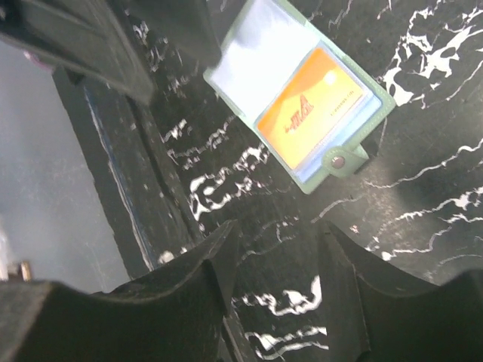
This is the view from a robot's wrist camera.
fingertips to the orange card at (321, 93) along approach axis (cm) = 13.8
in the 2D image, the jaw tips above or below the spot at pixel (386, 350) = above
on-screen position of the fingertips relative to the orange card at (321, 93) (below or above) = below
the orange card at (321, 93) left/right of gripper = right
